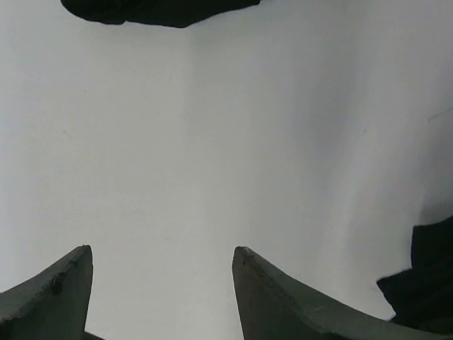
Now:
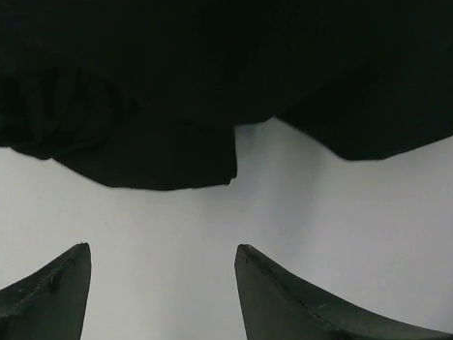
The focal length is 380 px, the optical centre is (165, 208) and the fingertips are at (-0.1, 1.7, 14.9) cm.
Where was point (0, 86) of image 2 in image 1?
out of view
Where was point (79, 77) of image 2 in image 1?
out of view
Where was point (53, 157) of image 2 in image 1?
[127, 19]
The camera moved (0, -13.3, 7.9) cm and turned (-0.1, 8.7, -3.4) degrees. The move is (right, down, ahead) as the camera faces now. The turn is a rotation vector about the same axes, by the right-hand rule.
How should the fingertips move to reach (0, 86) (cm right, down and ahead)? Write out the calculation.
Same point in image 1: out of view, so can't triangulate
Estimated depth ≈ 19.0 cm
Right of the camera = (x - centre x) * depth / focal length = (0 - 165) * 19.0 / 380 = -8.2 cm
Down from the camera = (y - centre y) * depth / focal length = (86 - 208) * 19.0 / 380 = -6.1 cm
Offset = (right, down, depth) - fingertips = (-8.2, -6.1, 19.0) - (-0.1, 1.7, 14.9) = (-8.1, -7.8, 4.1) cm
Between the fingers? no
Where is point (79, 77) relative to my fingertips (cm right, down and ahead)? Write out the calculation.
Same point in image 1: out of view, so can't triangulate
Estimated depth ≈ 20.9 cm
Right of the camera = (x - centre x) * depth / focal length = (79 - 165) * 20.9 / 380 = -4.7 cm
Down from the camera = (y - centre y) * depth / focal length = (77 - 208) * 20.9 / 380 = -7.2 cm
Offset = (right, down, depth) - fingertips = (-4.7, -7.2, 20.9) - (-0.1, 1.7, 14.9) = (-4.6, -8.9, 6.0) cm
Between the fingers? no
